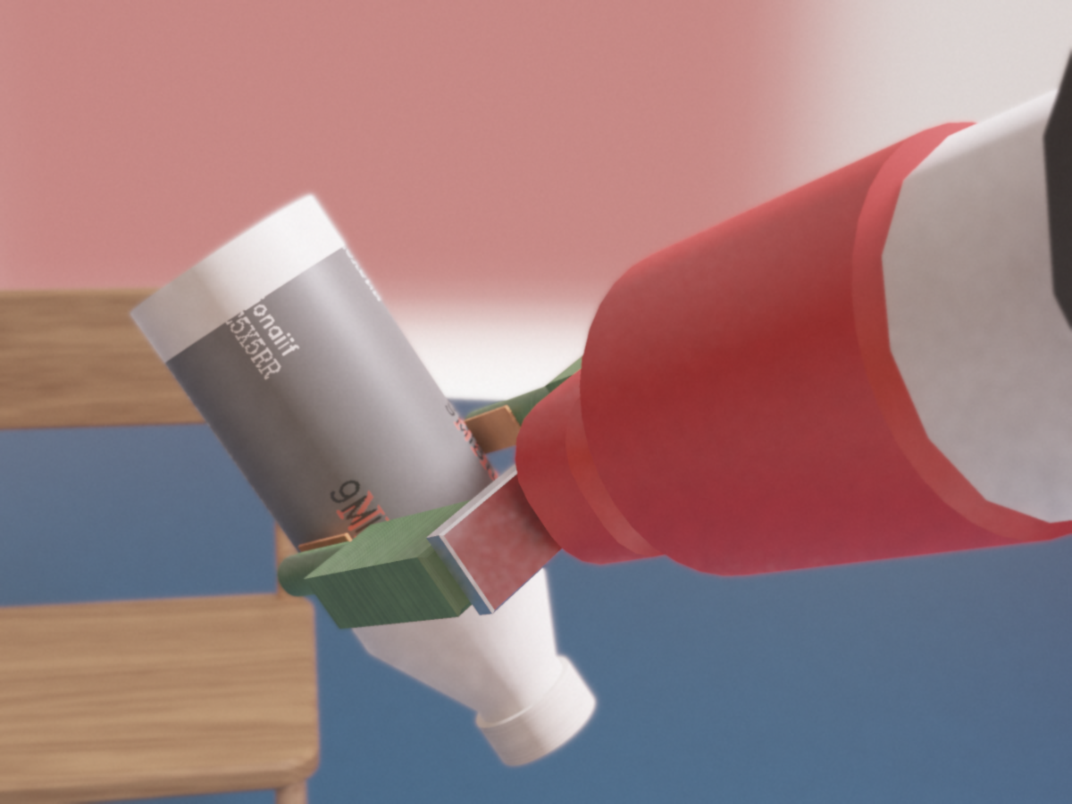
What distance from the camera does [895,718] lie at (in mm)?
2380

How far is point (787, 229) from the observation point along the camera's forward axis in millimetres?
197

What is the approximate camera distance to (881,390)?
0.583 ft

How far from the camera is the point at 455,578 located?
252mm

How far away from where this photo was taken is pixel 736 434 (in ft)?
0.66

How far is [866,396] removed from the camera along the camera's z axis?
0.18 meters

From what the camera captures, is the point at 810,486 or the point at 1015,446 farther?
the point at 810,486

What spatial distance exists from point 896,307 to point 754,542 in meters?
0.05

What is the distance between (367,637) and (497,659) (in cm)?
3.4

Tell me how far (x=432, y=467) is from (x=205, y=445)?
3.58 m

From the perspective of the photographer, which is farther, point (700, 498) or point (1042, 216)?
point (700, 498)

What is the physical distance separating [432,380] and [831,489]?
0.584 feet

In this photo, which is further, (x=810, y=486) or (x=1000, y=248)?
(x=810, y=486)

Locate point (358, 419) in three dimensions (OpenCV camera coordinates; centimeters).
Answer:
(-4.3, 0.4, 33.4)

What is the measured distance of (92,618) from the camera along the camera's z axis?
64.48 inches

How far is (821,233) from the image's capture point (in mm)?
188

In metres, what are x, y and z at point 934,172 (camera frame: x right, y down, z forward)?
(0.052, -0.030, 0.179)

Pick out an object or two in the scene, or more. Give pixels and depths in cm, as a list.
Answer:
- bottle (355, 450): 33.4 cm
